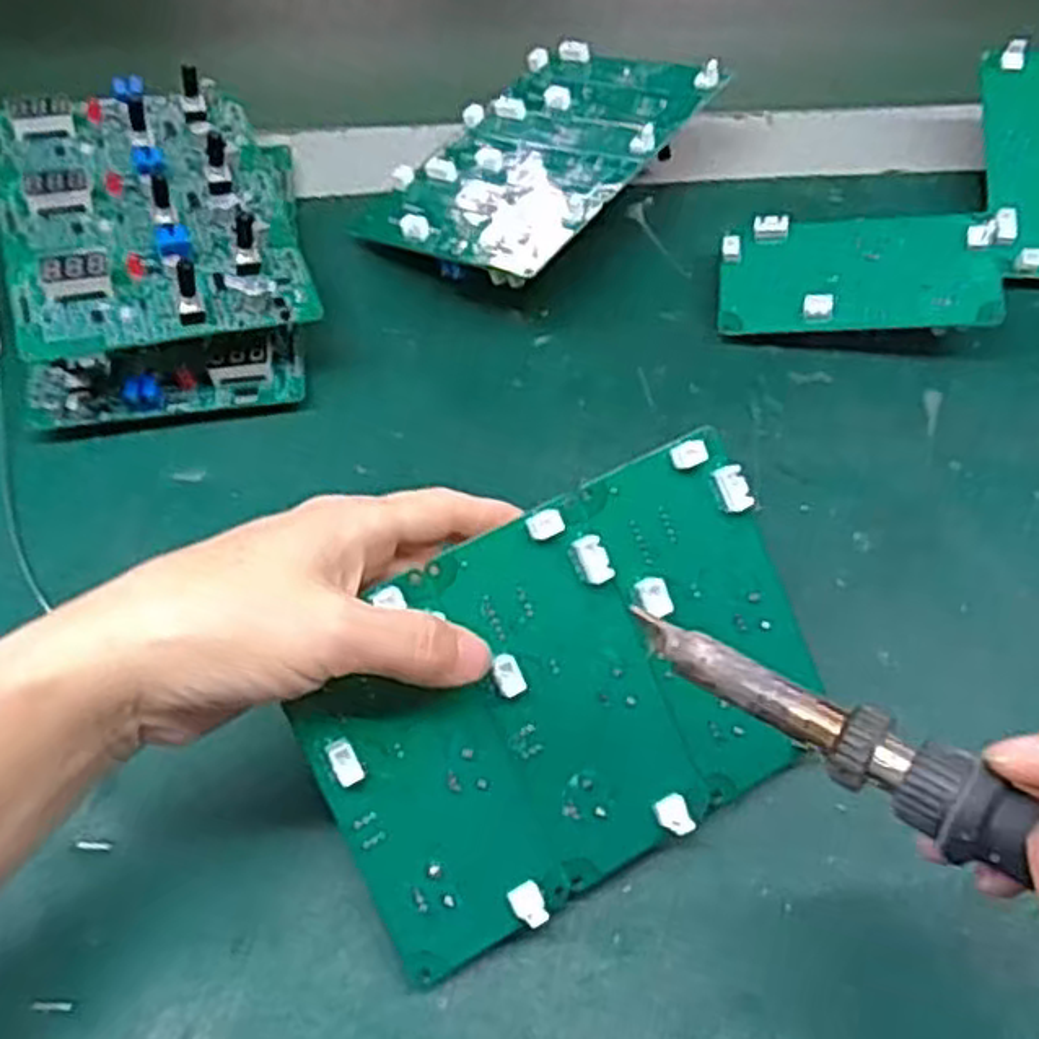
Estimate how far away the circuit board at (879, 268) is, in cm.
40.4
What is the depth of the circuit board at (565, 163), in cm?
44.6
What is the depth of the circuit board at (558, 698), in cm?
29.4
